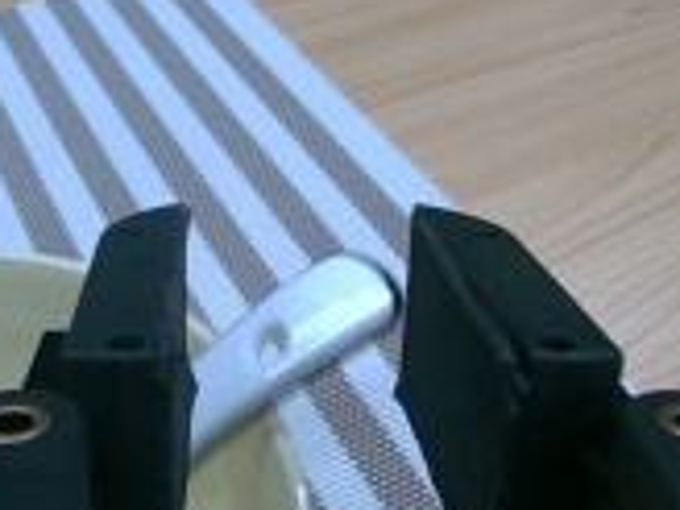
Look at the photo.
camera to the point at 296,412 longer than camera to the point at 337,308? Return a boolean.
true
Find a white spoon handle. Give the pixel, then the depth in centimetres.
304,333, 13.3 cm
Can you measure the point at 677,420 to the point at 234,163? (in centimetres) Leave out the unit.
22.0
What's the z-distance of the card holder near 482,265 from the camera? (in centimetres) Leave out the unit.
no card holder in this image
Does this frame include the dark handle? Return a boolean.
false
